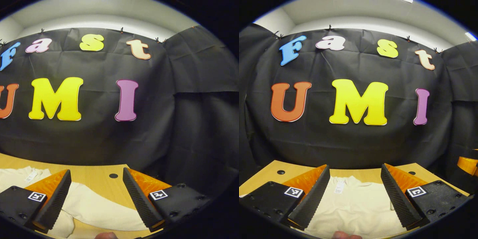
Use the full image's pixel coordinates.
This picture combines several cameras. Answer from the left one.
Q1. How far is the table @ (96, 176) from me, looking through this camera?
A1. 53.9 cm.

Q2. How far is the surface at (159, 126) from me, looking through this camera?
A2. 79.9 cm.

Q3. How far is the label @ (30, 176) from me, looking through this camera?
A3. 35.5 cm.

